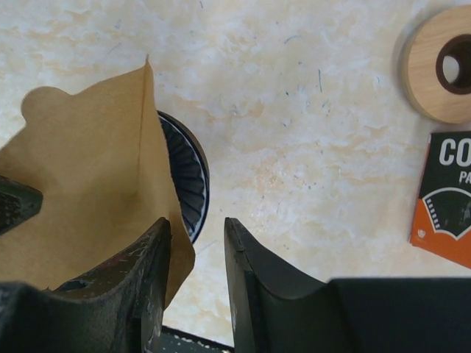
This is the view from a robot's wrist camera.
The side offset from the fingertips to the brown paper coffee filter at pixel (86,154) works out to 0.051 m left.
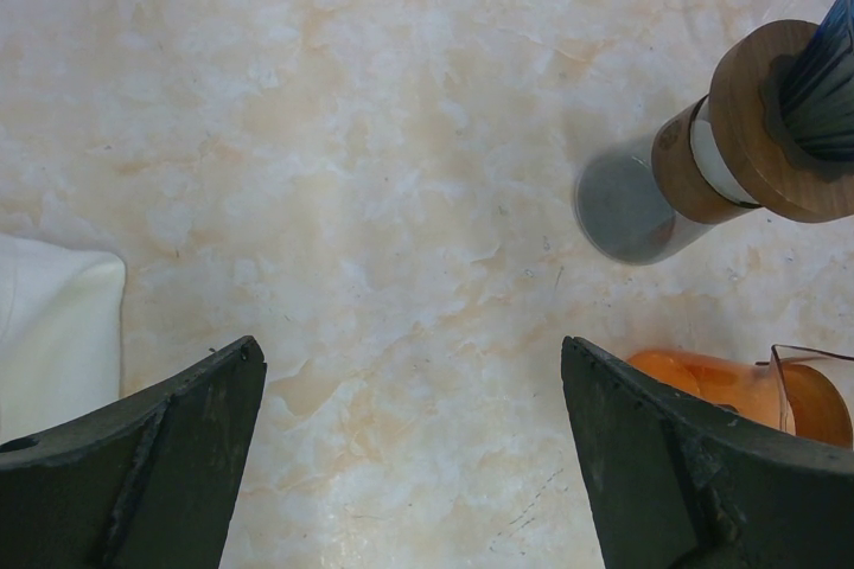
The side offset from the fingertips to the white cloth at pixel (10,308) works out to 0.178 m left.
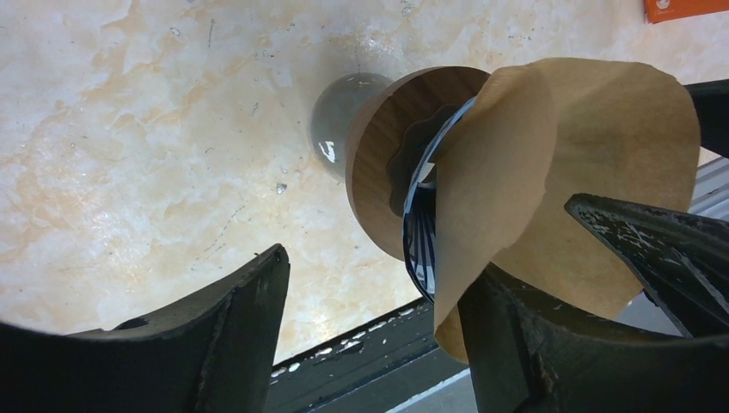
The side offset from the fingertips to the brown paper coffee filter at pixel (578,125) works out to 0.071 m right.
